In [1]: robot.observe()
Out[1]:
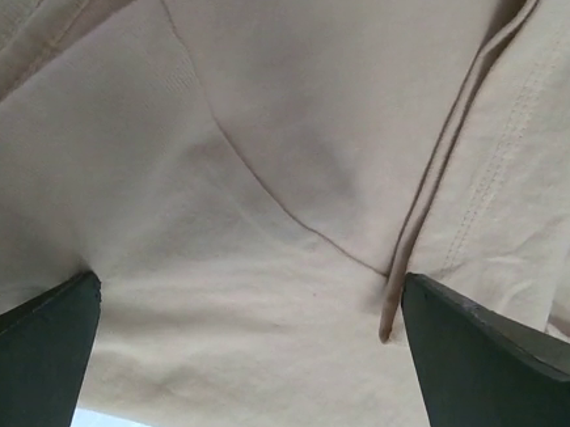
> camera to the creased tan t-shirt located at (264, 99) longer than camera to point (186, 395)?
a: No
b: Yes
a
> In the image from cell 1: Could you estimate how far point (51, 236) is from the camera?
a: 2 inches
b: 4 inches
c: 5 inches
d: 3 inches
c
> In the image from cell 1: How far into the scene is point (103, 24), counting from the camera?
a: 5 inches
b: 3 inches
a
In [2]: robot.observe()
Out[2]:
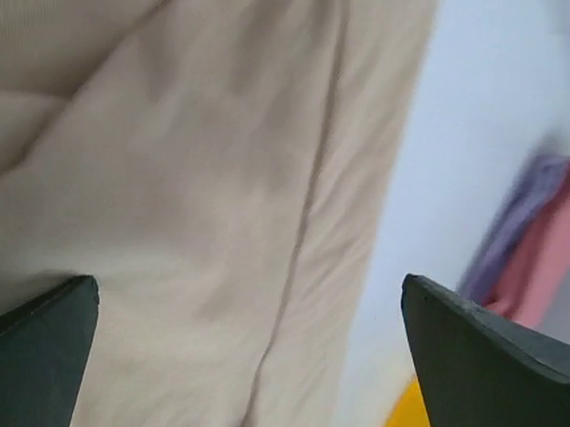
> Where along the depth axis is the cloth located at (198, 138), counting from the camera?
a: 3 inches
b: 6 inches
b
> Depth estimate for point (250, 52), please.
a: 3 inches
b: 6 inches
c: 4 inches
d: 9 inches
b
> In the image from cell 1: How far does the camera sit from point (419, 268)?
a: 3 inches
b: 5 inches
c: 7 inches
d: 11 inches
c
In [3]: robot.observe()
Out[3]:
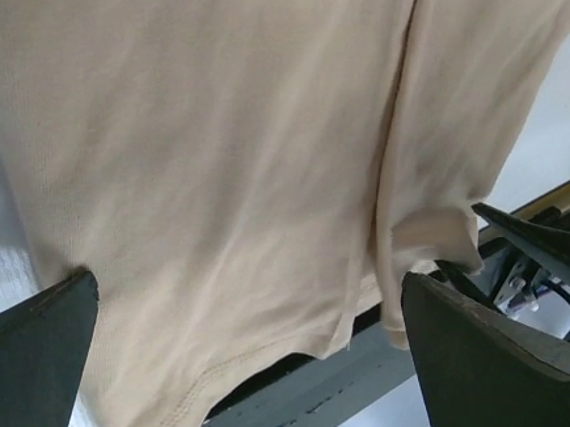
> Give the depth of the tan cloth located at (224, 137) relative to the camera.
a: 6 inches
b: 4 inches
a
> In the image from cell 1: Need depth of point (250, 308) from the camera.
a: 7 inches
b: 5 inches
a
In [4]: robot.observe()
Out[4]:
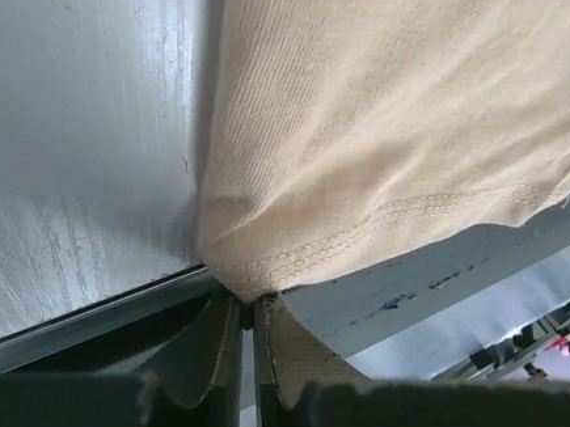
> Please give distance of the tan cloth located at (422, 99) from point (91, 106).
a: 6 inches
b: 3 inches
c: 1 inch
b
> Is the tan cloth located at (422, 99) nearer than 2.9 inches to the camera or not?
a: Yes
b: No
b
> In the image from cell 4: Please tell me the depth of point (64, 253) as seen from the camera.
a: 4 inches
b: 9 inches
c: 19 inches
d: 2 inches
a
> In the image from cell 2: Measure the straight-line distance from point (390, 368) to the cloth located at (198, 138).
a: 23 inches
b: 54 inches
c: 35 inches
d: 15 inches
d
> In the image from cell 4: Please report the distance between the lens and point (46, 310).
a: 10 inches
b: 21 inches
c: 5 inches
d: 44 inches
c
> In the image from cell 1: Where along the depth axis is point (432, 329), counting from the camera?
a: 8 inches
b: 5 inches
b
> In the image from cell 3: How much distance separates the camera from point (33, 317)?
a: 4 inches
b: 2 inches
a
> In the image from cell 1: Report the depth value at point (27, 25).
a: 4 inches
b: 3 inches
a
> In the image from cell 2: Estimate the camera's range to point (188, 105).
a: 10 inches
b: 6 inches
b
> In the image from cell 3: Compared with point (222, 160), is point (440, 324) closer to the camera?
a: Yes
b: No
a
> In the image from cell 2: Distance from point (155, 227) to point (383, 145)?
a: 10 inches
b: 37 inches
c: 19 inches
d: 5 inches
d
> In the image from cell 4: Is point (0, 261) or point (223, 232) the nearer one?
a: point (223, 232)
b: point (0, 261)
b
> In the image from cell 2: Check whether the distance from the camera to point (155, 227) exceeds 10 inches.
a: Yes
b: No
b
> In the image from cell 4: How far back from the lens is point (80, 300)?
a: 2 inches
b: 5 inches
b
